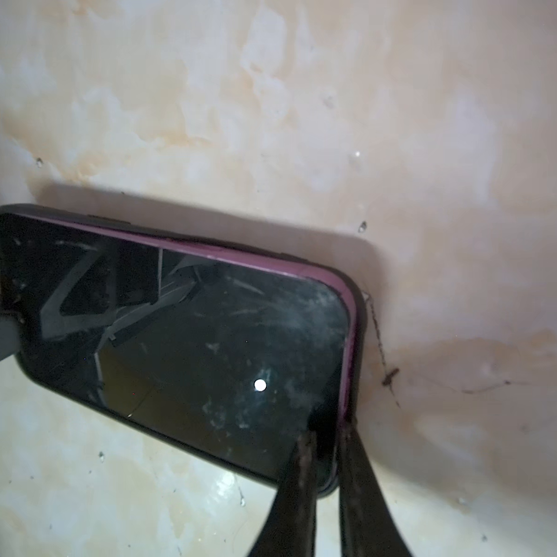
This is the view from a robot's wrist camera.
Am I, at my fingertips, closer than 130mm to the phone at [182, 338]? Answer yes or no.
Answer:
Yes.
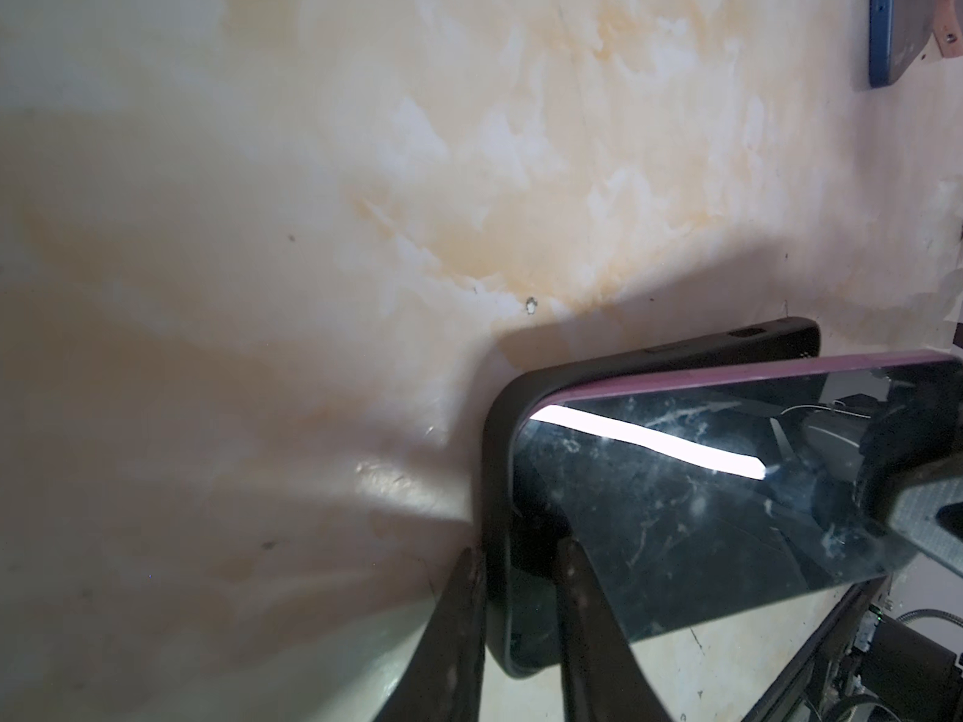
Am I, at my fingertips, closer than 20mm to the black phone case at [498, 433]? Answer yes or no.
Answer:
No.
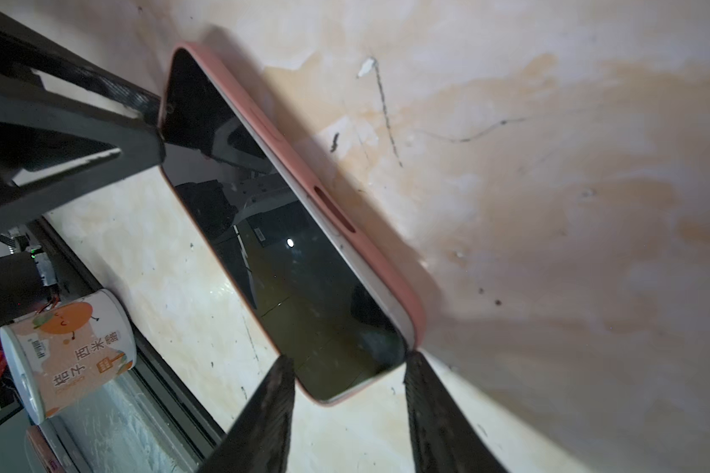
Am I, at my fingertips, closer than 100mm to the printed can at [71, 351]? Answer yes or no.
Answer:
No.
